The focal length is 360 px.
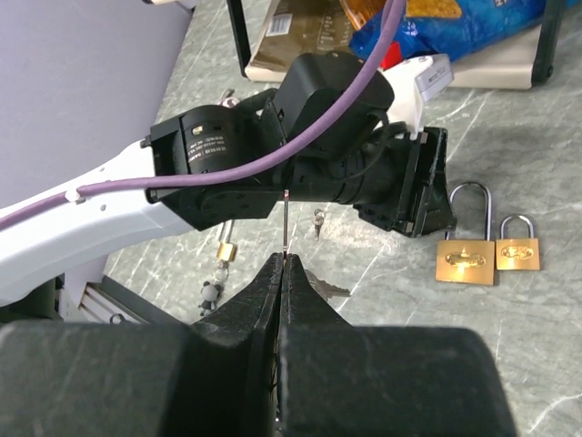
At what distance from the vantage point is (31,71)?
2.262 ft

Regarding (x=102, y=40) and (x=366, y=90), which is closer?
(x=366, y=90)

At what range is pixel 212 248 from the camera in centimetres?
62.3

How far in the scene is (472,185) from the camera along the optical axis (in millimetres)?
400

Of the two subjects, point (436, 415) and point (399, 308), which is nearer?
point (436, 415)

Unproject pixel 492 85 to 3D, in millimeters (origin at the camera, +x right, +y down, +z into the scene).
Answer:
(222, -150, 404)

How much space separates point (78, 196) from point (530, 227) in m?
0.40

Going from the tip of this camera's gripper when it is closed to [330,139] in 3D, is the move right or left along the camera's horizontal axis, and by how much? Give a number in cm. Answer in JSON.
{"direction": "right", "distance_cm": 2.8}

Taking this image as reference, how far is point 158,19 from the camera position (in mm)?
862

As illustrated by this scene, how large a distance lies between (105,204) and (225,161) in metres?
0.09

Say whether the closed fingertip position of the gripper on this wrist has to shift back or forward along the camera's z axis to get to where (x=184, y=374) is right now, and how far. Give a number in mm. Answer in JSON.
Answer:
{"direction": "back", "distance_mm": 115}

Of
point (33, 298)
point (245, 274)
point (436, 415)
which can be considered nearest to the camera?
point (436, 415)

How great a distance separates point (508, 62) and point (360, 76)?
28.1cm

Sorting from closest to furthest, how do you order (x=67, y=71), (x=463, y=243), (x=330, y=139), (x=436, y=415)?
(x=436, y=415), (x=330, y=139), (x=463, y=243), (x=67, y=71)

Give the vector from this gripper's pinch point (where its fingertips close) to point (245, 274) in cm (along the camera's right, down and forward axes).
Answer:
(-7.7, 7.2, 41.4)

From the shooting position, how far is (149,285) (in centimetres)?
70.2

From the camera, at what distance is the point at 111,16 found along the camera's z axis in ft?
2.57

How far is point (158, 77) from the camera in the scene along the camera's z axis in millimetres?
885

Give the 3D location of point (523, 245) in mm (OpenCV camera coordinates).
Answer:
(222, 28, 348)

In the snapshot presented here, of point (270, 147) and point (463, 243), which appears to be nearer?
point (270, 147)

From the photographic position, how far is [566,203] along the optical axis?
345 millimetres

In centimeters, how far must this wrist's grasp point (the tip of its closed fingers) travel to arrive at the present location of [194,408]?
11.2

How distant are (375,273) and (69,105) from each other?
721 mm

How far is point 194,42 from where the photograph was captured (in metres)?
0.85

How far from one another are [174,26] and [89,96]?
28.6 centimetres

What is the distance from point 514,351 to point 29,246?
422 millimetres

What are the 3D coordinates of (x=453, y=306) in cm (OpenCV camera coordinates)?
(16.6, 9.6, 38.0)
